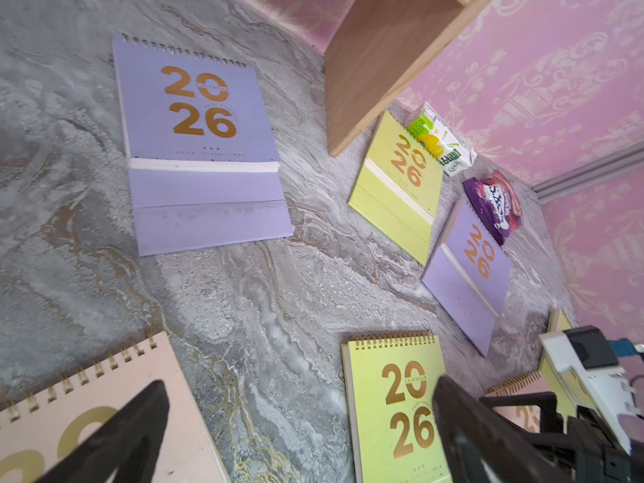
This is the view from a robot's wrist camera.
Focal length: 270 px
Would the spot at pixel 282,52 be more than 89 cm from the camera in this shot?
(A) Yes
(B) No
(B) No
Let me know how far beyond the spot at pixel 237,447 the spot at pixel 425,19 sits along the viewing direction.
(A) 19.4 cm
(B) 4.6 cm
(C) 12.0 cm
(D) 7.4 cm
(B) 4.6 cm
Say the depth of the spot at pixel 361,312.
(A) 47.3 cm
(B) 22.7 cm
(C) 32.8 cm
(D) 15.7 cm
(C) 32.8 cm
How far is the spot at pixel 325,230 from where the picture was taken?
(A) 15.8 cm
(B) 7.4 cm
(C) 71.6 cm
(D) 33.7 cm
(D) 33.7 cm
